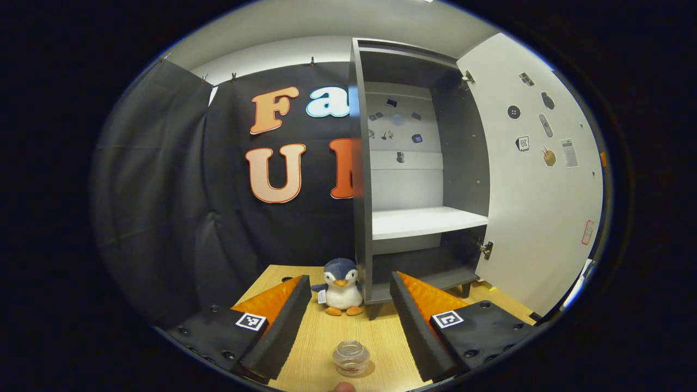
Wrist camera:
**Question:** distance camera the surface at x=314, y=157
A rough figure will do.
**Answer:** 0.78 m

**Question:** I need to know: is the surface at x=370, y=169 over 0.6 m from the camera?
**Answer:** no

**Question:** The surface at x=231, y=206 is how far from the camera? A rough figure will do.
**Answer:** 0.81 m

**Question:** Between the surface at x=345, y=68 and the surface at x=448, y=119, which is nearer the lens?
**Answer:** the surface at x=448, y=119

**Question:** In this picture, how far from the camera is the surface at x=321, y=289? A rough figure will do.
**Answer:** 0.48 m

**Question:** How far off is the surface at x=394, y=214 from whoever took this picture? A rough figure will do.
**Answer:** 0.52 m

